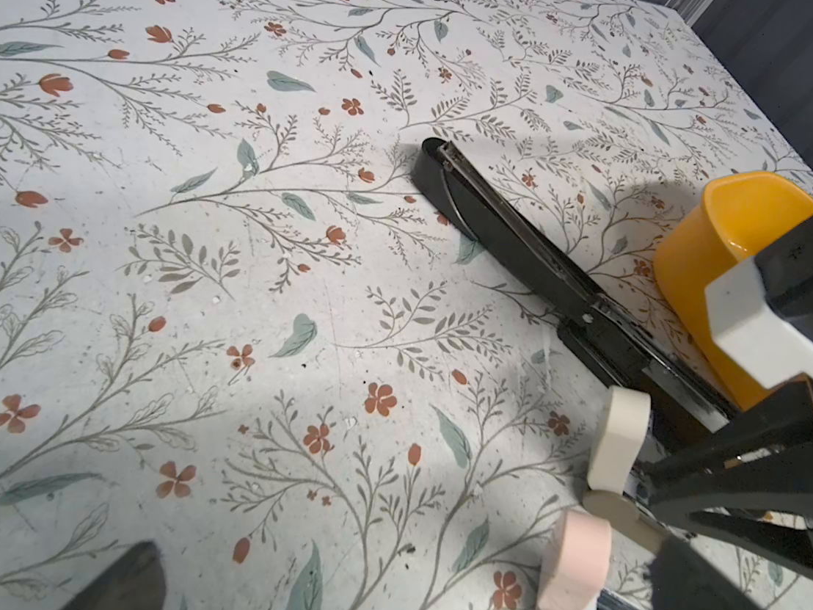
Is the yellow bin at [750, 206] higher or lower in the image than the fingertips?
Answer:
higher
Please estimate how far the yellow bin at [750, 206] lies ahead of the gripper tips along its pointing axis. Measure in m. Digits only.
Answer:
0.321
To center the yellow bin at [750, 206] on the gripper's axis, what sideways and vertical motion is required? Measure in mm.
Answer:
right: 285, down: 39
